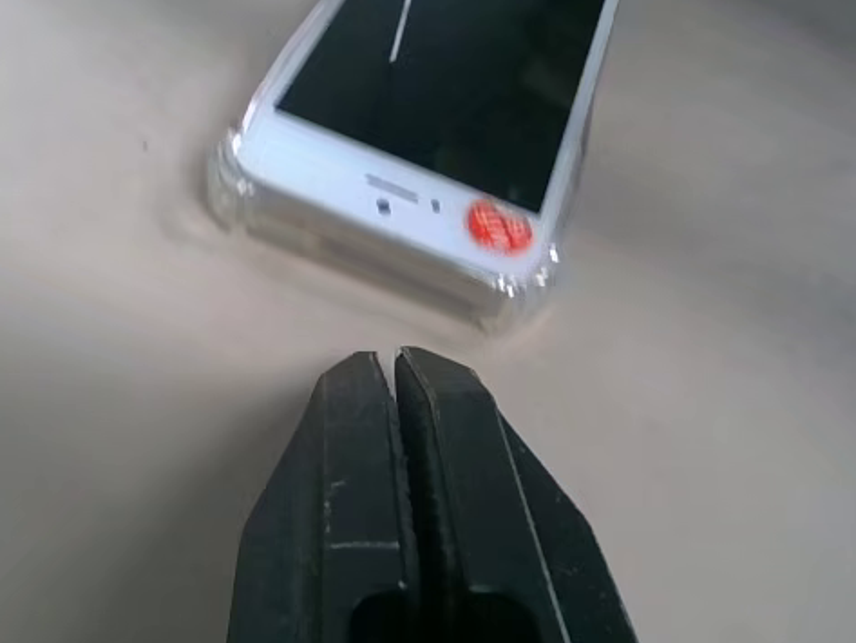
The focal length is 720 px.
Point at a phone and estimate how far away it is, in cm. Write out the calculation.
Location: (406, 145)
Edge pixels: (303, 23), (585, 133)
Span in pixels = sqrt((585 - 303)^2 + (133 - 23)^2) = 303 px
Real span: about 5.5 cm
Distance from the camera = focal length * real span / span in pixels = 720 * 5.5 / 303 = 13.1 cm
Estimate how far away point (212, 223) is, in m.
0.12
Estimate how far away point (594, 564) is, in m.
0.06
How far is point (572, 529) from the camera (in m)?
0.06
